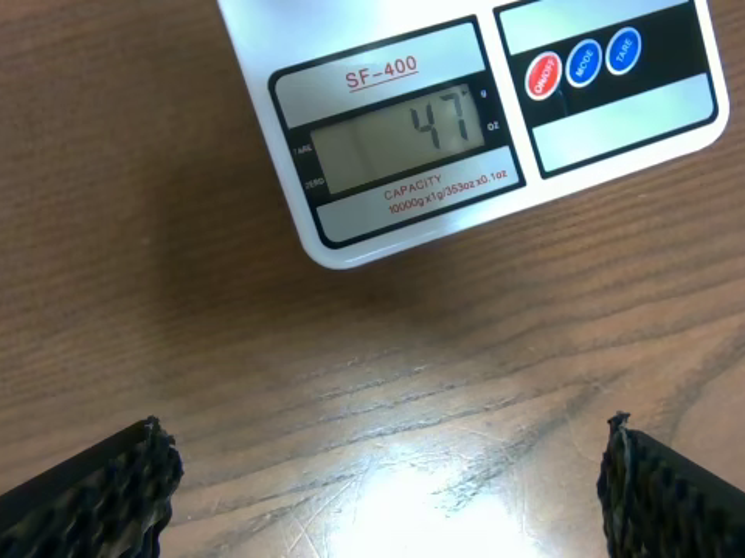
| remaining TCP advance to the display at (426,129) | 8.8 cm. |
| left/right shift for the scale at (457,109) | Right by 2.0 cm. |
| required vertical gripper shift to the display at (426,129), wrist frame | Up by 4.6 cm. |
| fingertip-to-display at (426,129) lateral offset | Right by 1.1 cm. |
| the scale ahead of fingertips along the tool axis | 9.1 cm. |
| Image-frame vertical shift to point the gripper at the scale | Up. |
